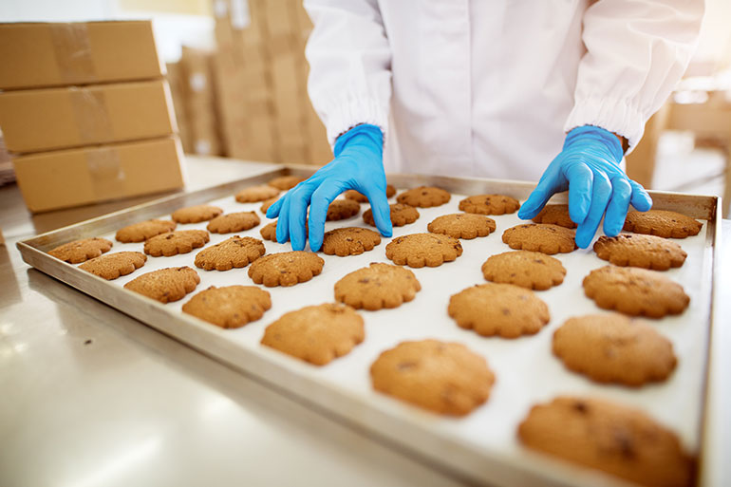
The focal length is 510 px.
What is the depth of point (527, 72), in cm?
80.0
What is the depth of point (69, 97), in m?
0.942
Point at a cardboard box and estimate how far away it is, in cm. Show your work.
Location: (99, 173)
Edge pixels: (19, 184), (180, 161)
Apparent size = sqrt((180 - 19)^2 + (184 - 161)^2) = 163 px
True size ≈ 31.8 cm
Distance from the camera = focal length * true size / apparent size = 510 * 31.8 / 163 = 99.5 cm
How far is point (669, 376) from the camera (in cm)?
40.2
